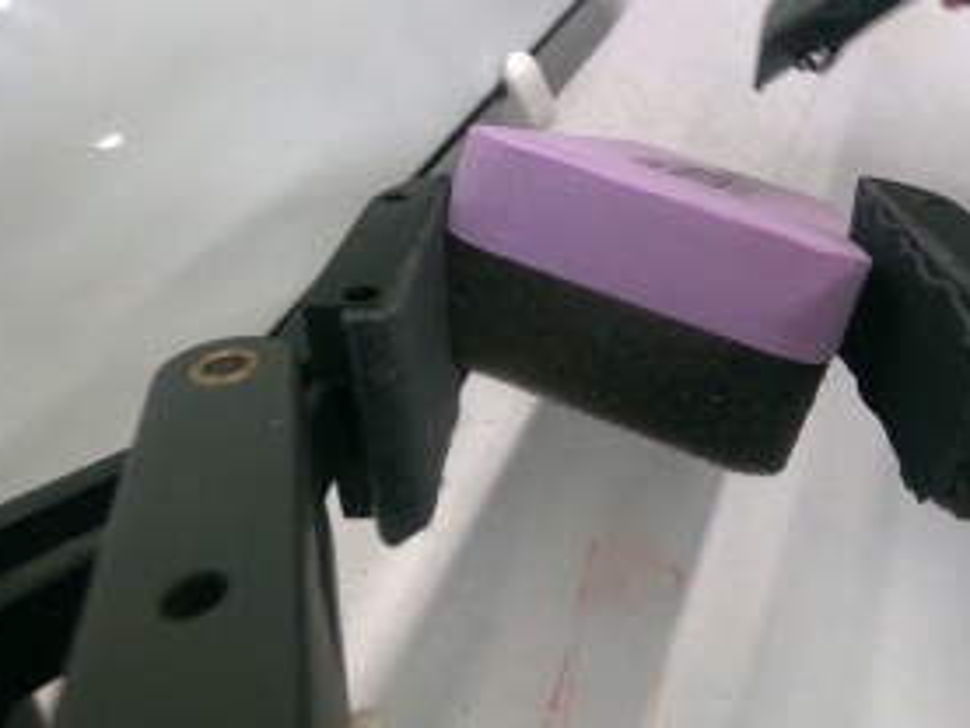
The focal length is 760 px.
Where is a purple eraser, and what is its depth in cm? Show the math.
Location: (660, 229)
Edges: (463, 158), (856, 299)
Size in pixels = sqrt((856 - 463)**2 + (299 - 158)**2) = 418 px
Physical size ~ 5.4 cm
Distance from the camera = focal length * physical size / size in pixels = 760 * 5.4 / 418 = 9.8 cm
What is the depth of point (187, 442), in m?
0.066
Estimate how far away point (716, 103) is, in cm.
28.5
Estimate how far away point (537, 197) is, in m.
0.099
